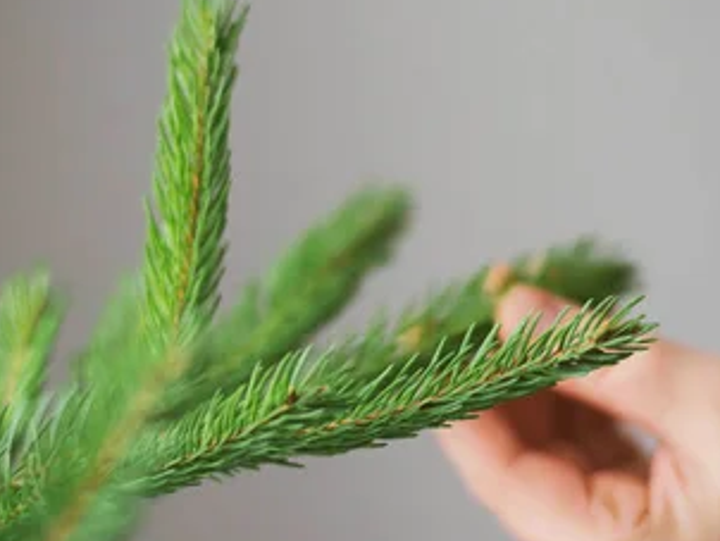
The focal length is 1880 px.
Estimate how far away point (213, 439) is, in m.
0.49
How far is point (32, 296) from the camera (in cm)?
57.2
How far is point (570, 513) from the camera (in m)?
0.72
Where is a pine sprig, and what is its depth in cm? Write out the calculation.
Location: (380, 401)
Edge pixels: (132, 463), (647, 325)
Apparent span = sqrt((647 - 132)**2 + (463 - 325)**2) = 533 px
True span ~ 14.0 cm
Depth = focal length * true span / apparent span = 1880 * 14.0 / 533 = 49.4 cm
